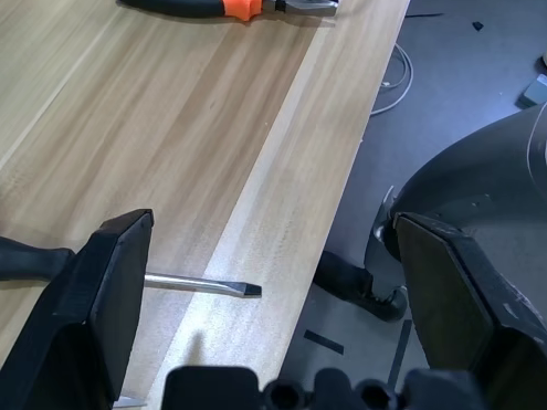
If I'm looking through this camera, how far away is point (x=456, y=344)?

roughly 3.6 inches

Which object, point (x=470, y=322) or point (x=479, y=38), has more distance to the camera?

point (x=479, y=38)

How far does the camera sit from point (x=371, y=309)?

roughly 30.7 inches

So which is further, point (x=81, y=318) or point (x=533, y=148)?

point (x=533, y=148)

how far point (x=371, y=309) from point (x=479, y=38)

roughly 31.5 inches

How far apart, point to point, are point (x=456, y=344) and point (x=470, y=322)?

roughly 0.3 inches

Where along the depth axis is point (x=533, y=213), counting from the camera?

roughly 14.0 inches

